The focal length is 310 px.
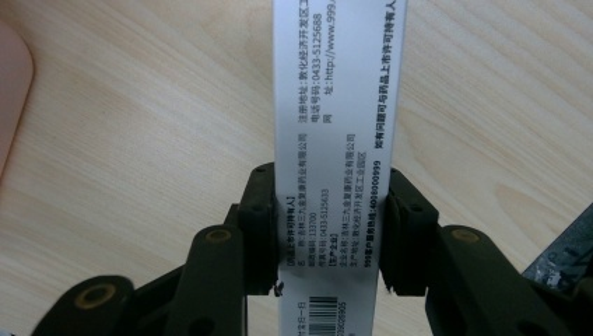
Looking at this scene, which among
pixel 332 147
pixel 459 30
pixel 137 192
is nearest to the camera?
pixel 332 147

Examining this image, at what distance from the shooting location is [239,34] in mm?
150

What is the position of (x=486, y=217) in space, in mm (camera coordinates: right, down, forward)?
(116, 31, 185)

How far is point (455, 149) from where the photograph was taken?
171 mm

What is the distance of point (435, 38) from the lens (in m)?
0.15

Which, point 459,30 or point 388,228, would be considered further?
point 459,30

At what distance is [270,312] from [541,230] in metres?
0.18

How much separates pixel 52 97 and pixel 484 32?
0.23 metres

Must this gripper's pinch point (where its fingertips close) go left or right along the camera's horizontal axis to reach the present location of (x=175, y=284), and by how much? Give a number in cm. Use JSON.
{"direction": "left", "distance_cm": 3.5}

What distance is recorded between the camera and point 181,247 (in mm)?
186

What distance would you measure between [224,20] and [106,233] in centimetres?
14.1

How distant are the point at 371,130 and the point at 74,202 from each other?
0.591 feet

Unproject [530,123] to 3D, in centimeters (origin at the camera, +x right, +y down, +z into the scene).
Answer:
(13.1, -2.4, 16.8)

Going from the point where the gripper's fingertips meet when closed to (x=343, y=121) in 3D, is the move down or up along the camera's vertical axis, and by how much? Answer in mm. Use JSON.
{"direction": "up", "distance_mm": 18}

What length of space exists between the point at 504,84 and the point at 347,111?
13.5cm

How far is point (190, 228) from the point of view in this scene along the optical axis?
0.599ft

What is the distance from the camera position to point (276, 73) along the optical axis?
72mm

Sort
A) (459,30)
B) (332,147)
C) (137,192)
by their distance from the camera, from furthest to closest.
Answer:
(137,192)
(459,30)
(332,147)

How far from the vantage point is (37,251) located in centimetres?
18.4

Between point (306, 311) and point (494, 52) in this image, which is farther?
point (494, 52)

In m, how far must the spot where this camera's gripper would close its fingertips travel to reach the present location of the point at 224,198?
0.08

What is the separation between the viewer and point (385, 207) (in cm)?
8.2

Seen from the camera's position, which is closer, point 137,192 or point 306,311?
point 306,311

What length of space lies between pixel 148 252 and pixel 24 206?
0.243ft

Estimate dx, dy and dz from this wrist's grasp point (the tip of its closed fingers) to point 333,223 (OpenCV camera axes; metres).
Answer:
(0.002, 0.009, -0.028)

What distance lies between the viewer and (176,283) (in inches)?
2.55

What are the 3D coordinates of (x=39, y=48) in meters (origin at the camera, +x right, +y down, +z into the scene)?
(-0.127, -0.059, 0.150)
